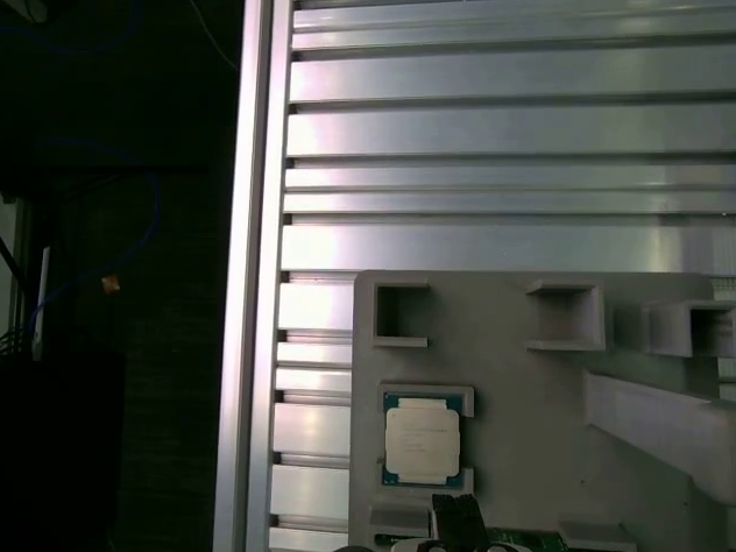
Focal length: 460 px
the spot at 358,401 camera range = 28.9 centimetres
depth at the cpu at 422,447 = 26.8 centimetres
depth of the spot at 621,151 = 29.1 centimetres
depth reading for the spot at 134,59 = 122.8 centimetres
